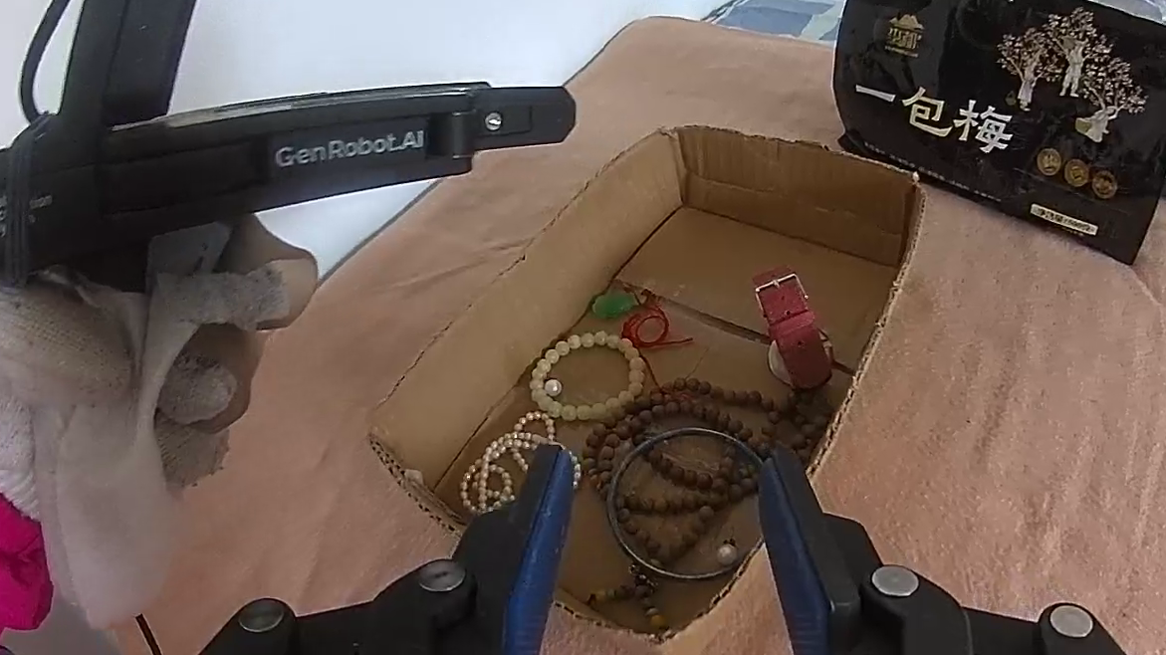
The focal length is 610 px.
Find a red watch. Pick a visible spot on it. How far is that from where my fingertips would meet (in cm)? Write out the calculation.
Where the fingertips would meet: at (660, 469), depth ≈ 12.9 cm
Red watch: at (799, 339), depth ≈ 25.3 cm
Forward = object depth − fingertip depth = 25.3 − 12.9 = 12.4 cm
Right of the fingertips ≈ 5.9 cm
Down from the fingertips ≈ -2.0 cm
Distance = √(forward² + right² + down²) = √(12.4² + 5.9² + (-2.0)²) = 13.9 cm
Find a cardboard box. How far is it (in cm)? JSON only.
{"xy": [693, 209], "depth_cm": 40.1}
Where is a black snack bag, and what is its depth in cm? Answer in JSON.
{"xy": [1042, 102], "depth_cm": 30.5}
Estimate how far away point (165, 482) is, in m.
0.124
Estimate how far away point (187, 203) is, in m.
0.090
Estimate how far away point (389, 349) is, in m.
0.370
